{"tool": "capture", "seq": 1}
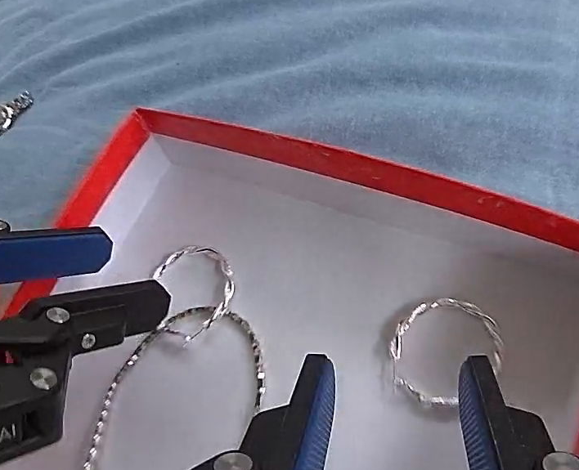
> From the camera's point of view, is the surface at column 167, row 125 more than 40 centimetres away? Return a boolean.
False
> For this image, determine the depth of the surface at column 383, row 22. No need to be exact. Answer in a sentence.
It's roughly 26 centimetres from the lens.
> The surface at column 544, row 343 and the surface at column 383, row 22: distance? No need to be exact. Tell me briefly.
Close to 19 centimetres.
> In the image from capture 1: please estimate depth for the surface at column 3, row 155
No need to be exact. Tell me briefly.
28 centimetres from the camera.
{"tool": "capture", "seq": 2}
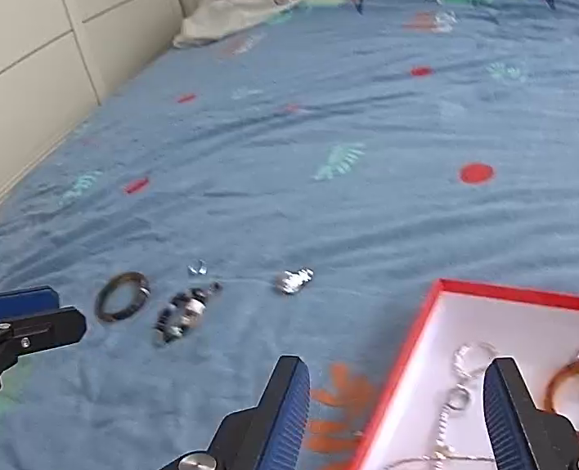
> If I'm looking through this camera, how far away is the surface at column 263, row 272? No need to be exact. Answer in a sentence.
The surface at column 263, row 272 sits about 57 centimetres away.
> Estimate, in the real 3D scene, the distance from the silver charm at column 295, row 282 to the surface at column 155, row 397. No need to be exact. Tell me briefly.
19 centimetres
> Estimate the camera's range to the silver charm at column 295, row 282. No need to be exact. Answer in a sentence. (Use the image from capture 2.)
I'd say 54 centimetres.
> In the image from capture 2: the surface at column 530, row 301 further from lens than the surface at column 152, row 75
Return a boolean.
False
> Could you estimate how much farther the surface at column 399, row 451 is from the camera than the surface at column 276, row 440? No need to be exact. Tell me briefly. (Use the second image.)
Around 27 centimetres deeper.
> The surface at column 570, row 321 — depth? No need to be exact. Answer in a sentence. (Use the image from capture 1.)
The camera is 15 centimetres from the surface at column 570, row 321.
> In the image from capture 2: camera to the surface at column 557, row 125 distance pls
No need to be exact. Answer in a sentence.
I'd say 66 centimetres.
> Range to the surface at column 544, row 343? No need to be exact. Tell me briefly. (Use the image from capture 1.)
Roughly 15 centimetres.
